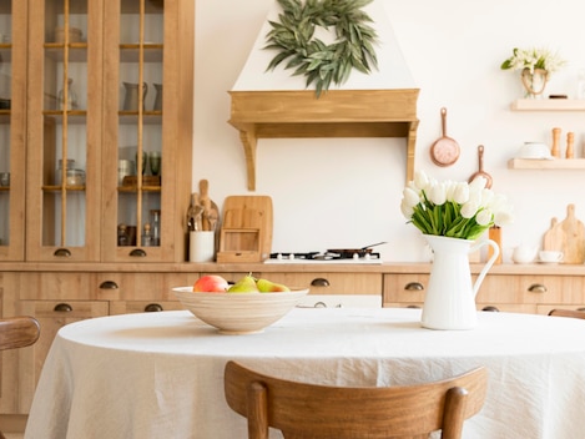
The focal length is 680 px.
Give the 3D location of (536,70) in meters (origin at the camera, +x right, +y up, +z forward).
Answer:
(1.34, 0.82, 3.70)

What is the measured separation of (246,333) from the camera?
163 centimetres

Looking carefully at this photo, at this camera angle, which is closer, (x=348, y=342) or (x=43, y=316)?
(x=348, y=342)

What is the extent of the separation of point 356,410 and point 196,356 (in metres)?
0.44

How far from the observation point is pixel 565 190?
3.80 metres

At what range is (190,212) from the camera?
12.4ft

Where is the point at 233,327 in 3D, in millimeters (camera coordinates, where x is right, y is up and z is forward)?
(-136, -251, 1598)

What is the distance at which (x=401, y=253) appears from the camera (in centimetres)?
386

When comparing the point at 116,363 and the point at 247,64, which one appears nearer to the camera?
the point at 116,363

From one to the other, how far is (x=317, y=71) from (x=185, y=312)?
1.78 m

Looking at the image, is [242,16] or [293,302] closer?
[293,302]

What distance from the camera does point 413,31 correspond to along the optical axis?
390 centimetres

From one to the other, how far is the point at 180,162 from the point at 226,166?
37 cm

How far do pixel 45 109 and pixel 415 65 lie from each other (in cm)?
203

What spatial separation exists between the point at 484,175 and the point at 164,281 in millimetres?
1836

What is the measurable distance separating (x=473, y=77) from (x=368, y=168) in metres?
0.79

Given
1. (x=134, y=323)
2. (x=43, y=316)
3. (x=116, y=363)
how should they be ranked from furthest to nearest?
(x=43, y=316) > (x=134, y=323) > (x=116, y=363)

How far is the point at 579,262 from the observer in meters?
3.72

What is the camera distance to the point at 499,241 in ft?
12.4

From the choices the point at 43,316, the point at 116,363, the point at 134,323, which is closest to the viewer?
the point at 116,363

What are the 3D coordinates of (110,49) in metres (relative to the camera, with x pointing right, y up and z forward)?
(-0.94, 0.88, 3.60)

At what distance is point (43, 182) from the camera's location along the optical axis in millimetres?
3634

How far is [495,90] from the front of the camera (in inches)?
151
